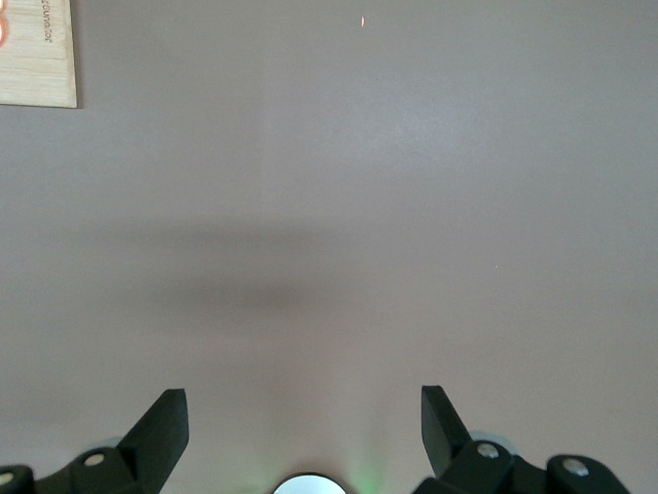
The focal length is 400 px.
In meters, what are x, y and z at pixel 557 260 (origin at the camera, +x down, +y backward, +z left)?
(0.019, -0.617, -0.353)

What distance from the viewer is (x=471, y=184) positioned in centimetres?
59.7

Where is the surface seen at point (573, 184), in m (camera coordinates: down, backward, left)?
(-0.096, -0.594, -0.364)

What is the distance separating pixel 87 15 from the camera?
561mm

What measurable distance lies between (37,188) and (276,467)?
0.606 metres

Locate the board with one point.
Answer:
(36, 51)

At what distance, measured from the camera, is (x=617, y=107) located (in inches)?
22.43

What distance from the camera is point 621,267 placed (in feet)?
2.023

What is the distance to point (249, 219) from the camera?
61.5 centimetres

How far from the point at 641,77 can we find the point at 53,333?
3.237 ft

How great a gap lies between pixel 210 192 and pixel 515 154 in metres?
0.462

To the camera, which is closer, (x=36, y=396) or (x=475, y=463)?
(x=475, y=463)

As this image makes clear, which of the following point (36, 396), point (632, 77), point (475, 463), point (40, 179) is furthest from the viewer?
point (36, 396)

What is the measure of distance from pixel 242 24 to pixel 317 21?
0.107 m

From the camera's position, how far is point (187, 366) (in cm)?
66.5

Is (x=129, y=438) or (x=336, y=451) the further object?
(x=336, y=451)

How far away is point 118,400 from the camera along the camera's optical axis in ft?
2.233

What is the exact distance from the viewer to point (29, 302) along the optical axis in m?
0.647
